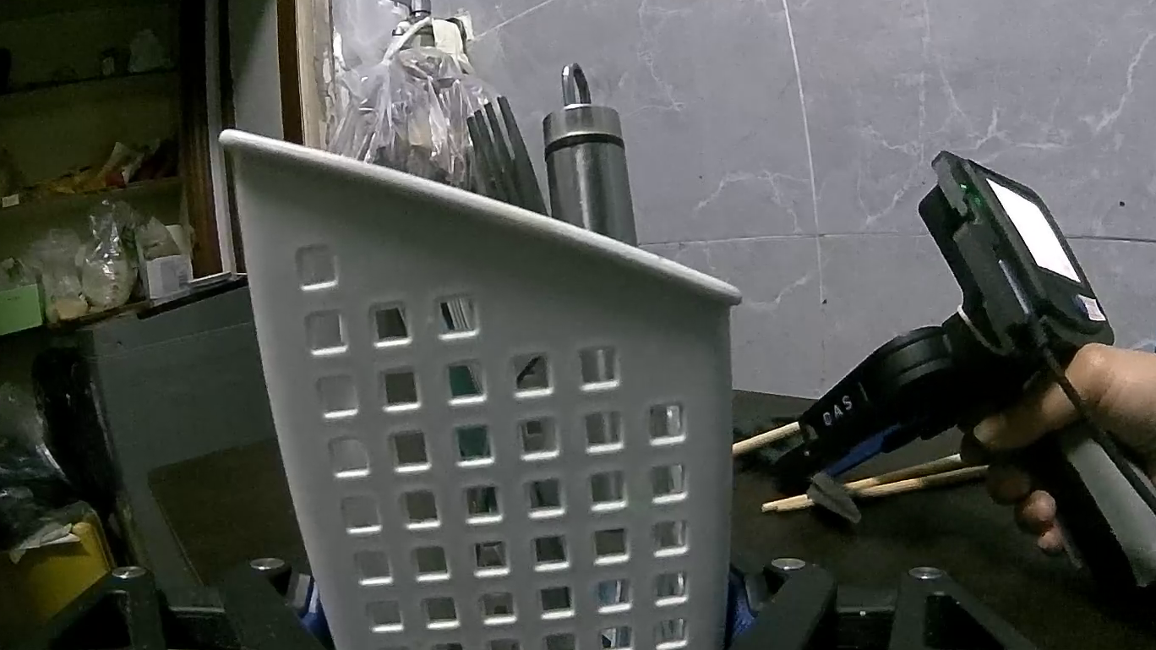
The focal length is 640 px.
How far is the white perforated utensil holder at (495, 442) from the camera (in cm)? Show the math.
True size ~ 7.1 cm
Edge pixels: (273, 418), (731, 435)
Size in the image = sqrt((731 - 273)**2 + (435 - 418)**2) = 458 px
Depth = focal length * true size / size in the image = 640 * 7.1 / 458 = 9.9 cm
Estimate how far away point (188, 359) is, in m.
1.063
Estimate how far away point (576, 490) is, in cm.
9.5
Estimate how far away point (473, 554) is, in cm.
9.8
